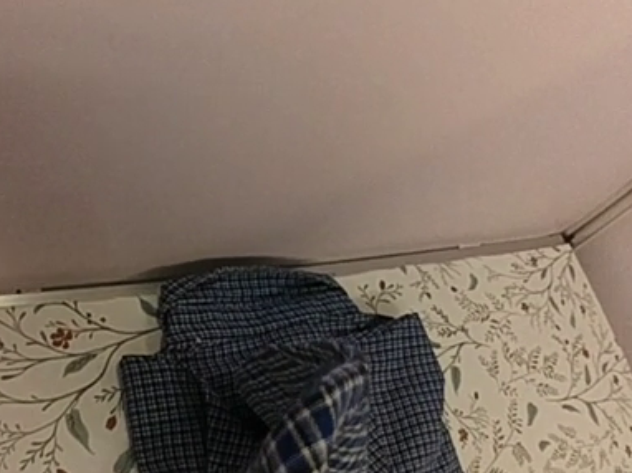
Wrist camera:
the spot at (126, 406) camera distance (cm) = 36.5
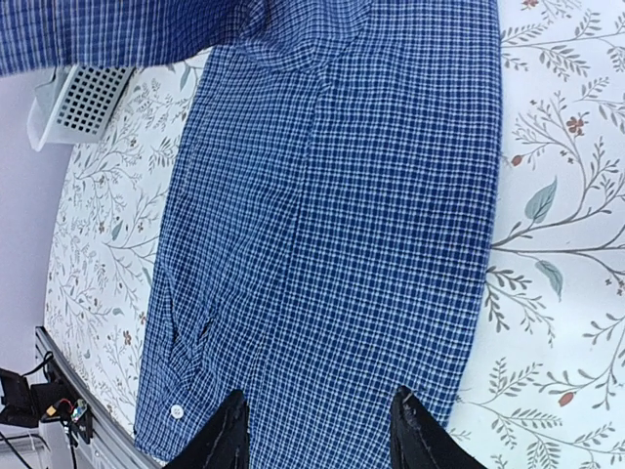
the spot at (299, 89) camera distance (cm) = 24.3
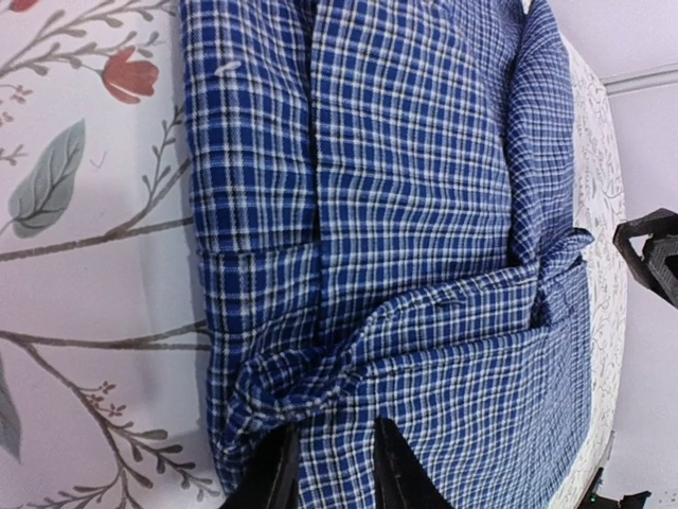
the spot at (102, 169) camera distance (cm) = 7.5
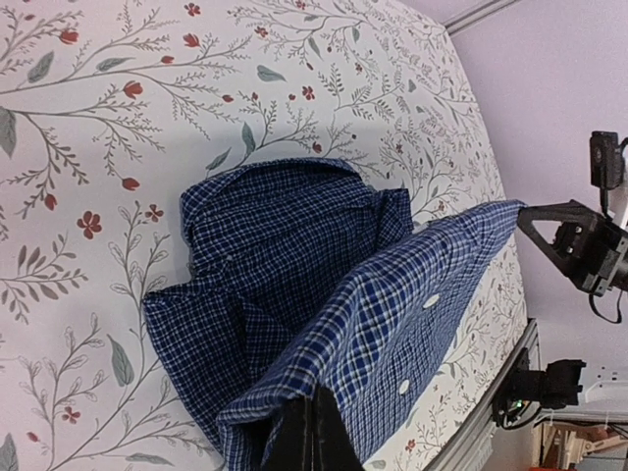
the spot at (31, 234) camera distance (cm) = 15.7
